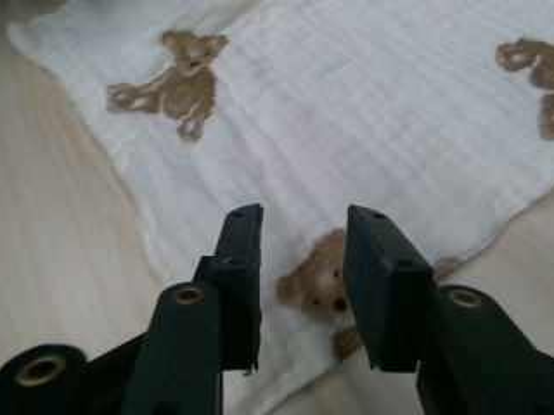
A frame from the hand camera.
- pixel 272,166 distance to camera (mm): 173
- pixel 187,322 distance to camera (mm): 61
- pixel 253,253 distance to camera (mm): 78
- pixel 319,265 distance to camera (mm): 147
- pixel 186,45 distance to camera (mm): 224
- pixel 312,76 distance to camera (mm): 197
